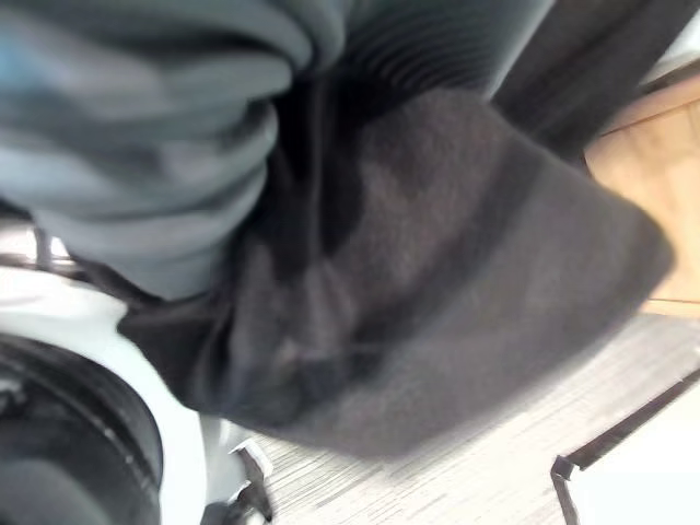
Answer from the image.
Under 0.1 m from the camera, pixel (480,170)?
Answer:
Yep.
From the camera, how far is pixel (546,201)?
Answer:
I'd say 0.074 m.
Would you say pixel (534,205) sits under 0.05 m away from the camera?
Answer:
Nope.
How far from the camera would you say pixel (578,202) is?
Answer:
Close to 0.077 m.
